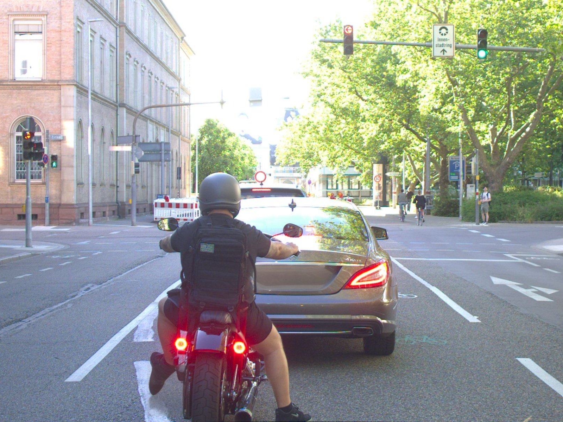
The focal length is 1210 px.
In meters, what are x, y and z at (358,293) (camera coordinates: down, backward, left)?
(0.67, -9.80, -0.63)

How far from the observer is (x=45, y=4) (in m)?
50.6

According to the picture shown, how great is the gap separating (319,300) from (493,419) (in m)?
2.26

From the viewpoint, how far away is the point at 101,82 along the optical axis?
5097 centimetres

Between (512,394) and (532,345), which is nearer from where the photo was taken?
(512,394)

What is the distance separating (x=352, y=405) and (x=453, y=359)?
265 cm

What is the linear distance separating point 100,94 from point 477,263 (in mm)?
28600

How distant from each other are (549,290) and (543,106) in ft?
172

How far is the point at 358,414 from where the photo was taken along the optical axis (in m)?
8.37

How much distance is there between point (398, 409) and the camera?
8484 millimetres

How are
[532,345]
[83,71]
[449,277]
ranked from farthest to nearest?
[83,71]
[449,277]
[532,345]

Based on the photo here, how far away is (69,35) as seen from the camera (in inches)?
1994

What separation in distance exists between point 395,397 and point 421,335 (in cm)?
385

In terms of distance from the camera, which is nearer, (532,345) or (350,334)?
(350,334)

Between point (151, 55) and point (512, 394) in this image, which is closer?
point (512, 394)

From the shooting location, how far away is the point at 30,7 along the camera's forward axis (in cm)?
5066

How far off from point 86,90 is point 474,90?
20.4 m

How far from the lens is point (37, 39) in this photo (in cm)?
5092

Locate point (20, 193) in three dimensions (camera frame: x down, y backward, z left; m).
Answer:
(-0.73, -50.80, 10.96)

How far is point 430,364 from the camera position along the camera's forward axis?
10.7 meters

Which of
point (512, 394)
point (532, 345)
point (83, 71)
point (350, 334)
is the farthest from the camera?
point (83, 71)

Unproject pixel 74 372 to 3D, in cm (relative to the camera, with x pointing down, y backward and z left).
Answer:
(138, -1038, 177)

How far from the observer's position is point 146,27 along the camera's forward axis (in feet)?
226
